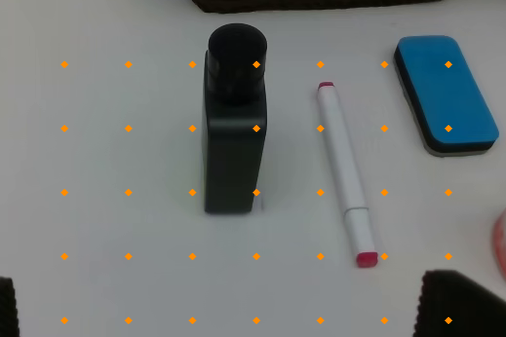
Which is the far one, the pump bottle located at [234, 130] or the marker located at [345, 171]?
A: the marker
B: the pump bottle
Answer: A
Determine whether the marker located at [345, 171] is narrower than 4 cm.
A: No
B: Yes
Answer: B
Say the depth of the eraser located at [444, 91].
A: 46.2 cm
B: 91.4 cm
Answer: A
